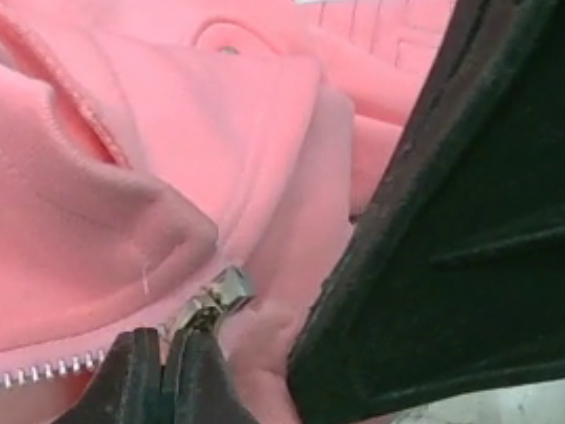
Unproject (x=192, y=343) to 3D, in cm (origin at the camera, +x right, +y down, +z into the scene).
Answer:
(-1.5, 2.1, 13.1)

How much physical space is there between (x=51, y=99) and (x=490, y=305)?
8.5cm

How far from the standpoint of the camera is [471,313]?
139 millimetres

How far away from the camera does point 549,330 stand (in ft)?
0.46

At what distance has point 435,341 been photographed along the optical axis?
0.14 metres

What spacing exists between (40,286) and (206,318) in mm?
33

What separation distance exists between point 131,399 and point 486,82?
6.6cm

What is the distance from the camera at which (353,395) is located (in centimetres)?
14.5

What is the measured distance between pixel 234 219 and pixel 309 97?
0.07 m

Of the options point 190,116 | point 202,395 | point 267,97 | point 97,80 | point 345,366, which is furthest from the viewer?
point 267,97

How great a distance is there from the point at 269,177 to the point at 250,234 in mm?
24

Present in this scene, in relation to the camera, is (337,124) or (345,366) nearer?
(345,366)

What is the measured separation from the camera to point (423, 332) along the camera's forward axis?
14.1cm

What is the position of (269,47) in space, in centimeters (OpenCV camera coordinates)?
(-0.6, -6.8, 34.4)

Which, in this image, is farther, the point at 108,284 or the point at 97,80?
the point at 97,80

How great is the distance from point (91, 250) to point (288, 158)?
13.2cm

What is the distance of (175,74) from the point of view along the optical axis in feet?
0.84

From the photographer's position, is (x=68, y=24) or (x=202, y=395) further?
(x=68, y=24)

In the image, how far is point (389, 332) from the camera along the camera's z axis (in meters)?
0.14

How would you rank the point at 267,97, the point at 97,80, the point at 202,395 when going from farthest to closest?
1. the point at 267,97
2. the point at 97,80
3. the point at 202,395

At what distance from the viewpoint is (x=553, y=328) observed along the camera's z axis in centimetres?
14.1

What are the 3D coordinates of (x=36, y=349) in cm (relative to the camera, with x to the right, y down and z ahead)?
(-4.7, 2.6, 15.2)

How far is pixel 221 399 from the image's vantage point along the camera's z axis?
0.10 metres
